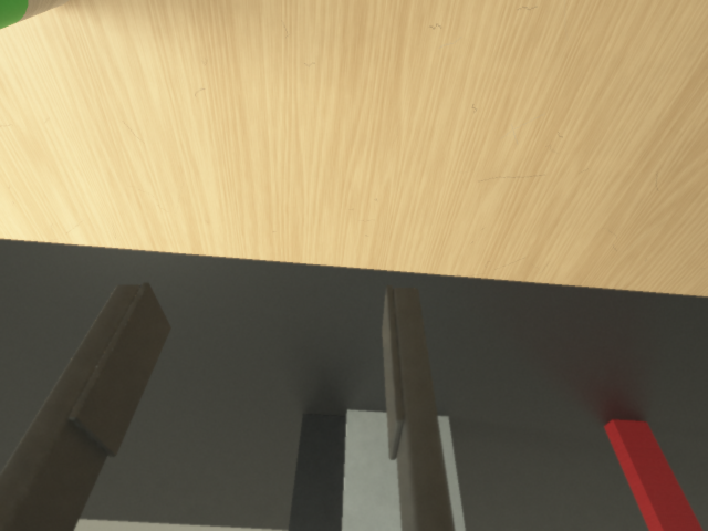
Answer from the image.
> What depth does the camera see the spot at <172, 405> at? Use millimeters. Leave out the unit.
2048
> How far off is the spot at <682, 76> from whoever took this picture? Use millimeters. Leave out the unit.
232
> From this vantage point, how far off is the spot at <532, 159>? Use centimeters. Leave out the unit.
27.2
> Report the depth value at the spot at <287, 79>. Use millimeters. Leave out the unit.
239
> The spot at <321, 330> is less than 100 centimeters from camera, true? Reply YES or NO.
NO
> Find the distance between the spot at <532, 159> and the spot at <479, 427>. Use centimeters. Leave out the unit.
216.0
